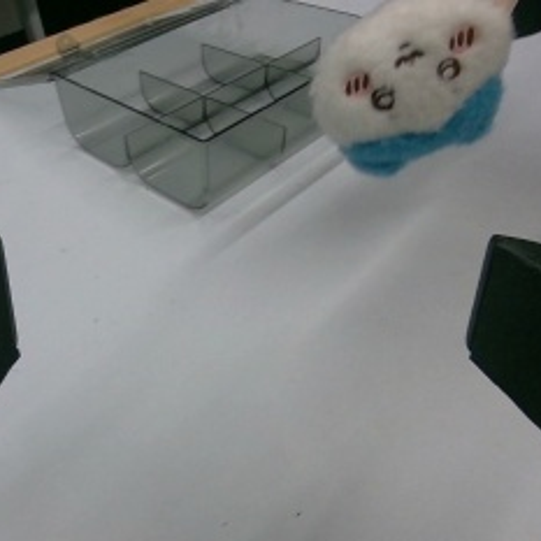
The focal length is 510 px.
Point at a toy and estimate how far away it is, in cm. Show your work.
Position in the image: (407, 82)
Endpoints: (312, 88), (502, 88)
Apparent size = 502 - 312 = 190 px
Real size ≈ 6.3 cm
Depth = focal length * real size / apparent size = 510 * 6.3 / 190 = 16.9 cm
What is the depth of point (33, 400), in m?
0.189
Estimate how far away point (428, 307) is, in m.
0.210
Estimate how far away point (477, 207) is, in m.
0.255
